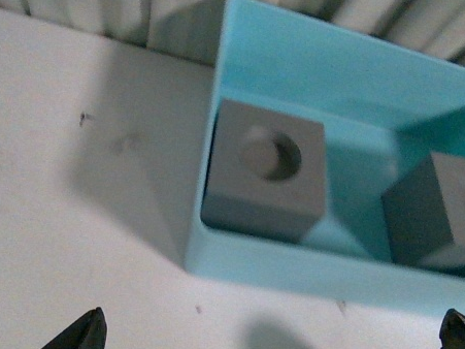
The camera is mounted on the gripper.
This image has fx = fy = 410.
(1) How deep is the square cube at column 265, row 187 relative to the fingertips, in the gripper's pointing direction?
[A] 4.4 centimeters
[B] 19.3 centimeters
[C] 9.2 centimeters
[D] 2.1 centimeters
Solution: [B] 19.3 centimeters
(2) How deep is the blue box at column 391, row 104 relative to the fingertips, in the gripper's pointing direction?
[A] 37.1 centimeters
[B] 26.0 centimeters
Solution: [A] 37.1 centimeters
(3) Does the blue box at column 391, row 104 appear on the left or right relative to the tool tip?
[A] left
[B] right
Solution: [B] right
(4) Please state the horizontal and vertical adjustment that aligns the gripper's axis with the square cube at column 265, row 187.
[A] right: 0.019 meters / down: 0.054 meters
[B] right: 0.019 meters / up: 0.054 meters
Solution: [A] right: 0.019 meters / down: 0.054 meters
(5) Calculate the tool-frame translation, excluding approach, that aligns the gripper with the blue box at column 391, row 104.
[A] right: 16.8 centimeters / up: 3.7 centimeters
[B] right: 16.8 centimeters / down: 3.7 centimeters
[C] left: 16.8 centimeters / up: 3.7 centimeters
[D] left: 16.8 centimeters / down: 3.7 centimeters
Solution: [B] right: 16.8 centimeters / down: 3.7 centimeters
